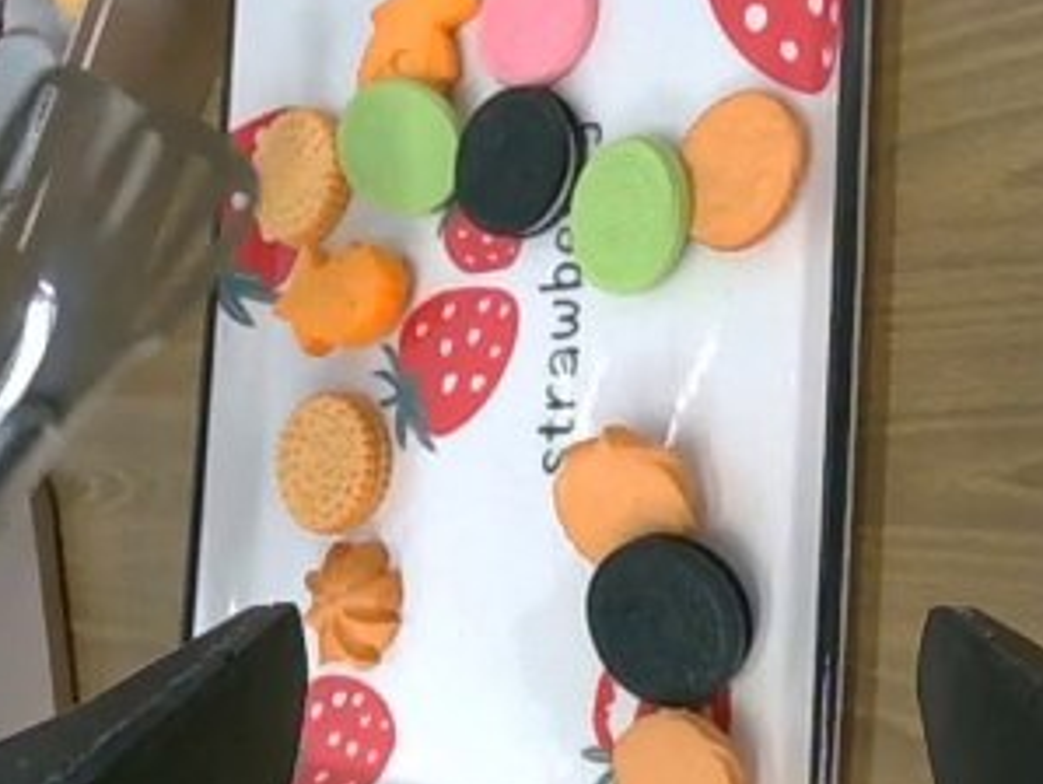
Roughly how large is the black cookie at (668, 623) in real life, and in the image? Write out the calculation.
Actual size ~ 4.4 cm
Edge pixels: (668, 537), (668, 705)
Size in pixels = 705 - 537 = 168 px
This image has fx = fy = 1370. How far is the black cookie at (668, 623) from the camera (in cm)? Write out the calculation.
Depth = focal length * actual size / size in pixels = 1370 * 4.4 / 168 = 35.9 cm
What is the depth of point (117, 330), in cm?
35.4
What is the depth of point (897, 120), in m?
0.354
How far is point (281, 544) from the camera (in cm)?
48.7
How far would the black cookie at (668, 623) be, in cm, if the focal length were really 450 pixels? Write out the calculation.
Depth = focal length * actual size / size in pixels = 450 * 4.4 / 168 = 11.8 cm
